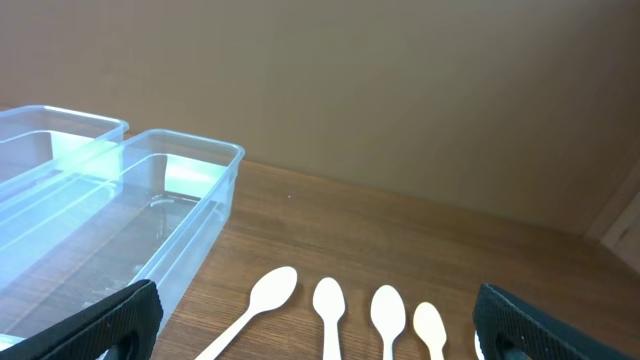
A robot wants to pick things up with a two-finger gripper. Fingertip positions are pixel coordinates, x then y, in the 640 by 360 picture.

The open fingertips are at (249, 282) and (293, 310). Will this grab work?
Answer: Yes

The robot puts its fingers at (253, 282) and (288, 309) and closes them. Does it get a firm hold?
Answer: Yes

